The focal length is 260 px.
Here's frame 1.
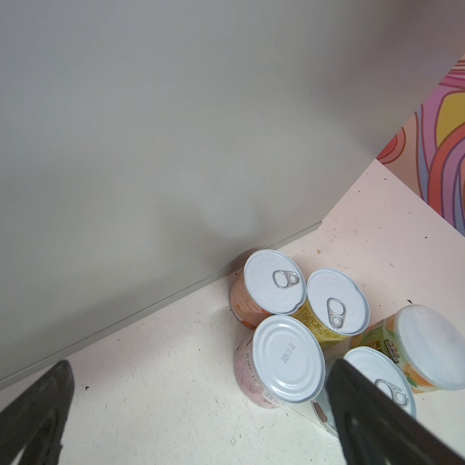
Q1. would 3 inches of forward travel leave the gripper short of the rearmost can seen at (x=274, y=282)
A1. Yes

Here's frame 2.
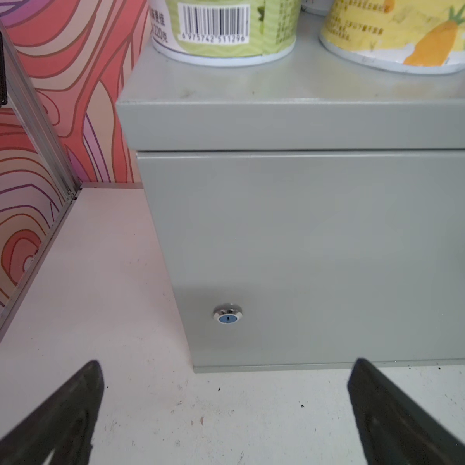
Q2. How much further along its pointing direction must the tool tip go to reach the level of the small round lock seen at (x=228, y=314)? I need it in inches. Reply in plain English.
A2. The small round lock seen at (x=228, y=314): 4.2 inches.

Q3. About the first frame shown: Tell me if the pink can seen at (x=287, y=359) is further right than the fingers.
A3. Yes

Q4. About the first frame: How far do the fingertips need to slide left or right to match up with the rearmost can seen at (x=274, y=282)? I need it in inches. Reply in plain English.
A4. Looks like 3.5 inches right.

